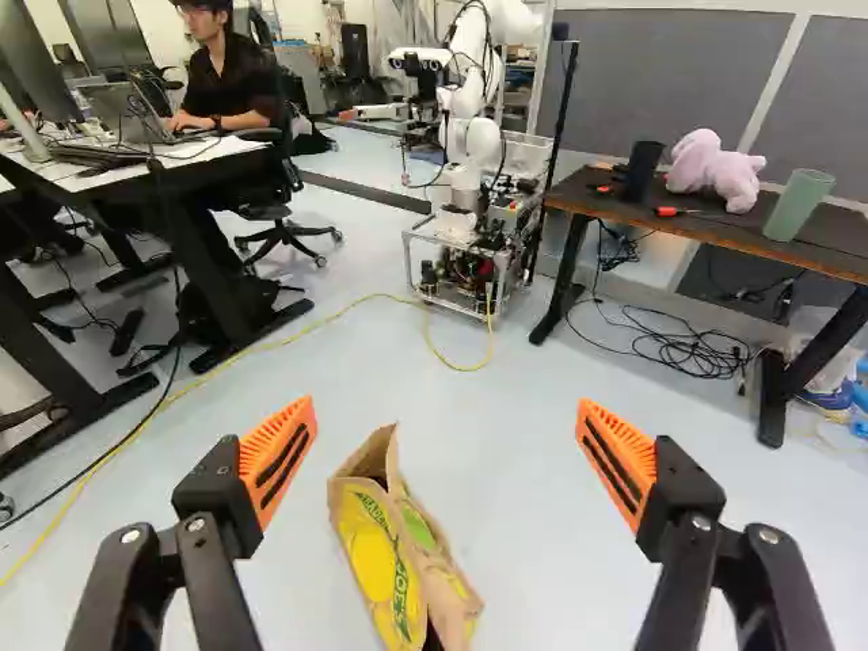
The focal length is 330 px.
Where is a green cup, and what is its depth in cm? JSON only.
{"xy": [799, 204], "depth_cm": 77.8}
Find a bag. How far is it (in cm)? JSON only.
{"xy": [400, 556], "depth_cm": 64.2}
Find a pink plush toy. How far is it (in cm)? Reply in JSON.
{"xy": [718, 168], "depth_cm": 95.8}
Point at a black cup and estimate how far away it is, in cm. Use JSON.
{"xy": [644, 171], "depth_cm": 97.3}
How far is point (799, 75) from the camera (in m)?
0.966
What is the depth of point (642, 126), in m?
1.275
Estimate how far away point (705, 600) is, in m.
0.085
